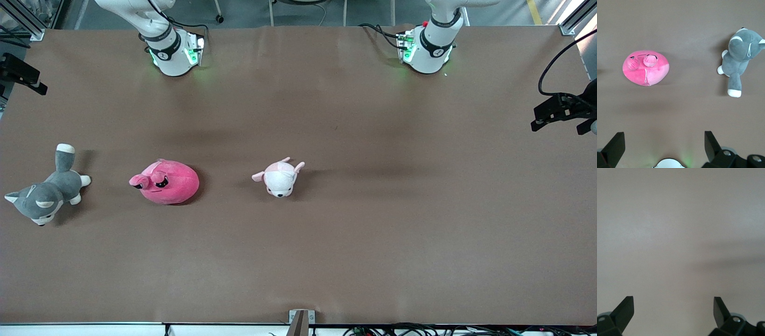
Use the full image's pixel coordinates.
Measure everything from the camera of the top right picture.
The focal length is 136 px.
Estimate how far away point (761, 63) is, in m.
0.62
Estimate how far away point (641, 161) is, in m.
0.74
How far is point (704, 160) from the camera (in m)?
0.72
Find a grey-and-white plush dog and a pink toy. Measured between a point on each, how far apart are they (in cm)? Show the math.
Grey-and-white plush dog: at (740, 61), depth: about 52.0 cm
Pink toy: at (646, 68), depth: about 49.7 cm
Offset in the image plane: about 36.2 cm
Depth offset = 52.0 - 49.7 = 2.3 cm
Straight-line distance = sqrt(offset in the image plane^2 + depth offset^2) = sqrt(36.2^2 + 2.3^2) = 36.3 cm
